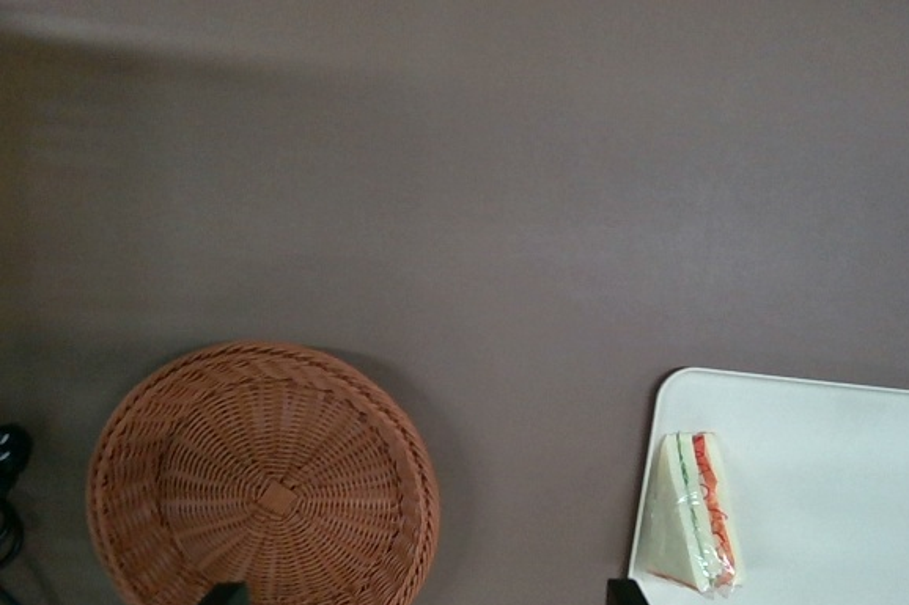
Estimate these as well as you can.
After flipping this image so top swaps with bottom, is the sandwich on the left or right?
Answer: right
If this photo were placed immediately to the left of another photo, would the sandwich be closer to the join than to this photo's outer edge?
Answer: yes
